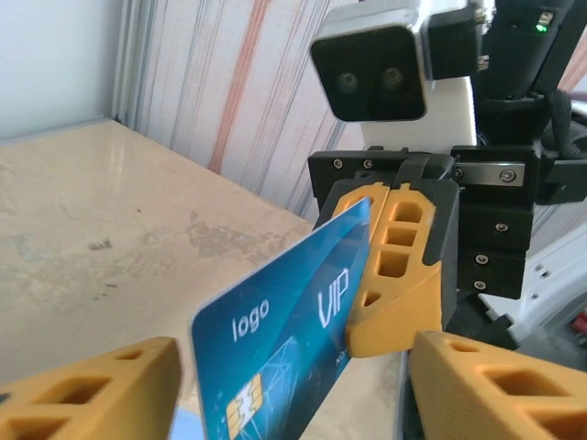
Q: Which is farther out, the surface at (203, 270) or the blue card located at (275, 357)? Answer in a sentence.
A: Comparing the blue card located at (275, 357) and the surface at (203, 270), the more distant object is the surface at (203, 270).
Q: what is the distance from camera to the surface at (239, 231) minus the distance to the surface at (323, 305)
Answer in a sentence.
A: Seen from the camera, the surface at (239, 231) lies further off than the surface at (323, 305) by about 51.8cm.
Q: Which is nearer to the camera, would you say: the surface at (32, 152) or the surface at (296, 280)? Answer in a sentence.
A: Measured from the camera, the closer of the surface at (32, 152) and the surface at (296, 280) is the surface at (296, 280).
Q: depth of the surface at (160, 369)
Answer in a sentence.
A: Judging by eye, the surface at (160, 369) is 8.2cm from the camera.
